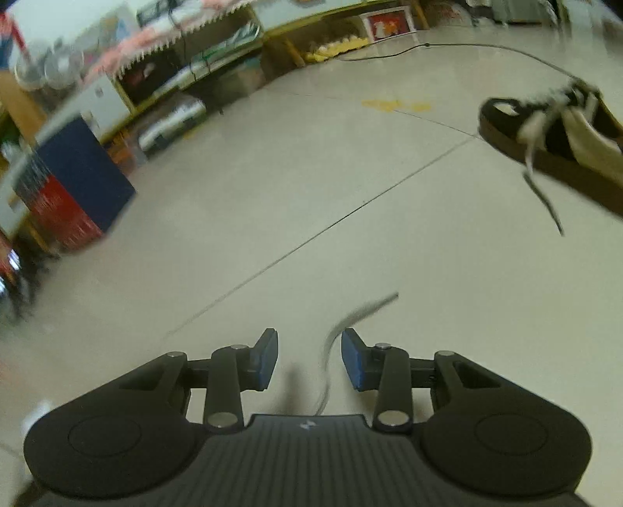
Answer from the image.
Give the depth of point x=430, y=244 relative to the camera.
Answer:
21.8 centimetres
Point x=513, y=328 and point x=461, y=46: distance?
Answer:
96.2 centimetres
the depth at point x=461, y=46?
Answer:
63.2 centimetres
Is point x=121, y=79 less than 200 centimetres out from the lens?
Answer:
Yes
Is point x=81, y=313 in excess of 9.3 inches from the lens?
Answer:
Yes
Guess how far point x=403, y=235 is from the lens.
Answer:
23.5 centimetres
